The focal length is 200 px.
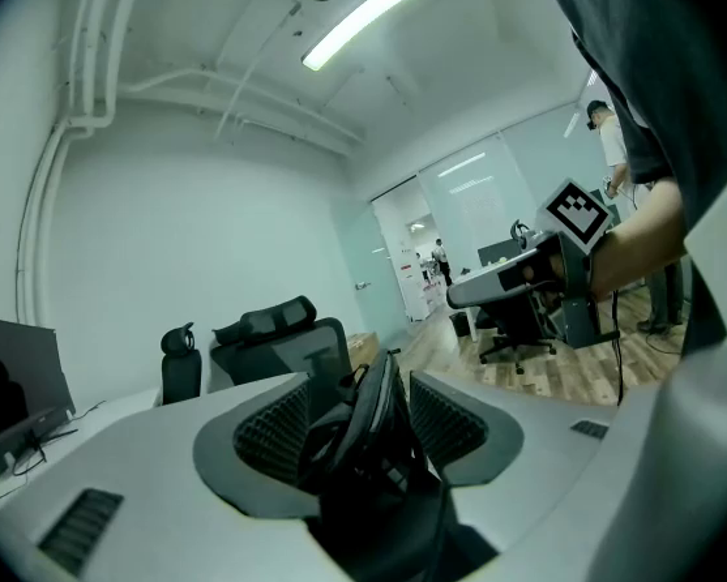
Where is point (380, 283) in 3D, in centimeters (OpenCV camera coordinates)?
(28.7, -12.0, 331.8)

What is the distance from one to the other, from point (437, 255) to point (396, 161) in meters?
1.873

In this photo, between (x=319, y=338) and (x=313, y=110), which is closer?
(x=319, y=338)

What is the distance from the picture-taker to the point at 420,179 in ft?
9.297

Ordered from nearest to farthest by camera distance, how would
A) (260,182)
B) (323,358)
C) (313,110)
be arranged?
(323,358), (260,182), (313,110)

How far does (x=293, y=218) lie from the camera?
7.564 ft

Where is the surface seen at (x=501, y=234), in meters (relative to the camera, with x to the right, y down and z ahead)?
(1.924, -0.762, 2.357)

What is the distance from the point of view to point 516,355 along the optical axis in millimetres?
1464

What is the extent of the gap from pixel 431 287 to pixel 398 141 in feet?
9.939

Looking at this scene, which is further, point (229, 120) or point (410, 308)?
point (410, 308)

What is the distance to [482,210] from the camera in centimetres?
243.7

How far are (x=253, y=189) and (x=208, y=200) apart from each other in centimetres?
58.0

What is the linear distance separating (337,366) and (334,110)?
369.3 cm

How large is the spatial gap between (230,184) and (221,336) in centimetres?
160.2

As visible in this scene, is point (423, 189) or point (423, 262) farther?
point (423, 262)

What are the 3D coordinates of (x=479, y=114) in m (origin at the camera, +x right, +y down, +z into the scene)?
(1.751, -2.584, 2.032)

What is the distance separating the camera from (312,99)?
212.9 centimetres

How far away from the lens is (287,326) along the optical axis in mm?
899

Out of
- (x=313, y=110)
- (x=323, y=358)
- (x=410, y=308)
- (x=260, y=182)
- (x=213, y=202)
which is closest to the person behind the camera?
(x=323, y=358)

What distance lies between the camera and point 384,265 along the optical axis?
3.493 metres

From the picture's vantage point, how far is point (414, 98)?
96.98 inches

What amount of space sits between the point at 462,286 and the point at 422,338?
3150 mm

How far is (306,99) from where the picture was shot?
2090 millimetres
